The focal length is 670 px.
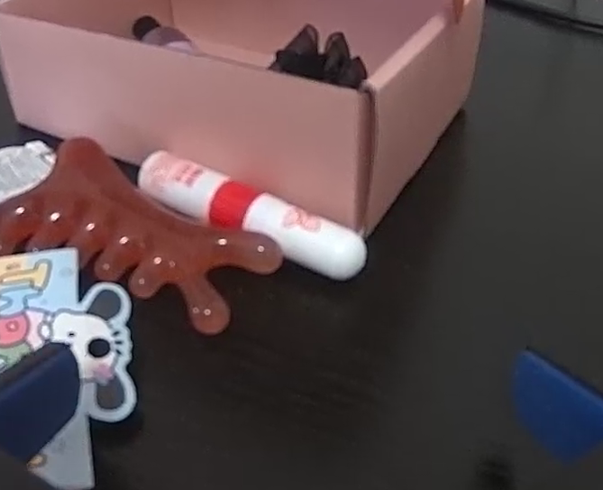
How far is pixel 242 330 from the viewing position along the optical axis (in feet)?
0.62

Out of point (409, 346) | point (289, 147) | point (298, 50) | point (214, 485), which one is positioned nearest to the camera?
point (214, 485)

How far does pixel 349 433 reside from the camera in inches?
6.40

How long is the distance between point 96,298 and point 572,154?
7.66 inches

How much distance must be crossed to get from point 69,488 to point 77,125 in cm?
15.6

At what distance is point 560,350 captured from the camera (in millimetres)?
182

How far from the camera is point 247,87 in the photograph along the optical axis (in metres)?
0.20

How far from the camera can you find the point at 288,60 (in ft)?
0.81

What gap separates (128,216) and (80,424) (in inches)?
2.93

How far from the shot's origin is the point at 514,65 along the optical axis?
32.6 cm

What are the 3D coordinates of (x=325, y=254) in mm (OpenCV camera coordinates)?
(7, 3, 198)

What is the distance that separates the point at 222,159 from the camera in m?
0.22

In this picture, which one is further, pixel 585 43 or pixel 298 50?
pixel 585 43

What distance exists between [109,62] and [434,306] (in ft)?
0.45

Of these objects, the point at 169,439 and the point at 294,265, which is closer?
the point at 169,439

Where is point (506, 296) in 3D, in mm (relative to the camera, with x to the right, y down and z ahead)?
(63, 16, 198)

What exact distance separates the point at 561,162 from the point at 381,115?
10.7 centimetres

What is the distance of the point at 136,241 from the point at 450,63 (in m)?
0.13

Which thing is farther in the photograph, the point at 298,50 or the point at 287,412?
the point at 298,50

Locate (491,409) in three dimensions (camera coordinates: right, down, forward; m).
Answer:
(0.050, 0.043, 0.167)

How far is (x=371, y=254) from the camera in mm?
215

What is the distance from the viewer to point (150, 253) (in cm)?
20.0

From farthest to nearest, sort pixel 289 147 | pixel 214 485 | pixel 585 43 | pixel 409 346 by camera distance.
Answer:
pixel 585 43 > pixel 289 147 > pixel 409 346 > pixel 214 485
